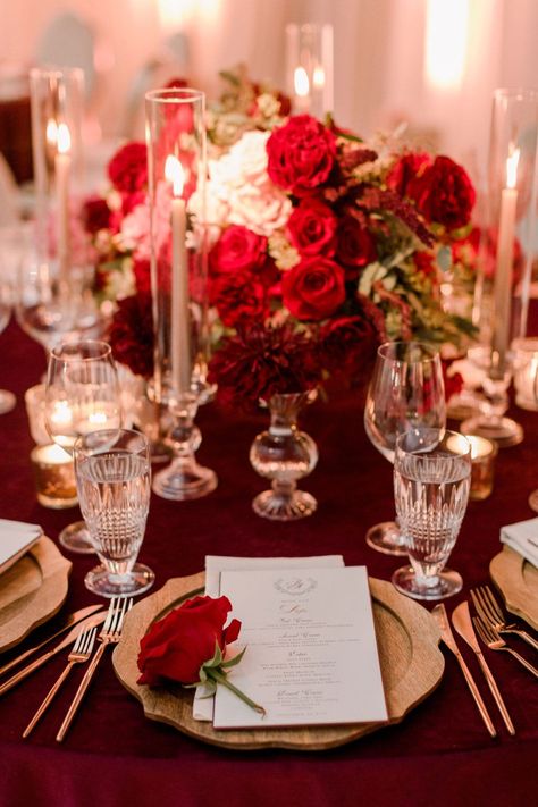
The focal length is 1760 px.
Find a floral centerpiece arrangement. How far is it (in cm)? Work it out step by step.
Position in the image: (293, 248)
Edges: (99, 254), (467, 237)
Size in the image = √((467 − 99)² + (254 − 237)²) = 368 px
Physical size ≈ 44.5 cm
Distance from the camera = focal length × physical size ÷ size in the image = 1760 × 44.5 ÷ 368 = 212.8 cm
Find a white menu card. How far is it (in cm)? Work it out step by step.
Position in the image: (302, 648)
Edges: (295, 569), (309, 723)
Size in the image = √((309 − 295)² + (723 − 569)²) = 155 px
Physical size ≈ 15.1 cm
Distance from the camera = focal length × physical size ÷ size in the image = 1760 × 15.1 ÷ 155 = 171.5 cm
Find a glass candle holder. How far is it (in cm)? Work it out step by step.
Position in the image: (179, 279)
Edges: (176, 89), (183, 497)
Size in the image = √((183 − 176)² + (497 − 89)²) = 408 px
Physical size ≈ 47.9 cm
Distance from the camera = focal length × physical size ÷ size in the image = 1760 × 47.9 ÷ 408 = 206.6 cm
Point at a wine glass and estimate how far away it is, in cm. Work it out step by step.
Position in the image: (401, 410)
Edges: (380, 551), (412, 342)
Size in the image = √((412 − 380)² + (551 − 342)²) = 211 px
Physical size ≈ 23.4 cm
Distance from the camera = focal length × physical size ÷ size in the image = 1760 × 23.4 ÷ 211 = 195.2 cm
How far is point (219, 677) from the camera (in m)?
1.660
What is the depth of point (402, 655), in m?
1.722
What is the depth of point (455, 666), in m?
1.730
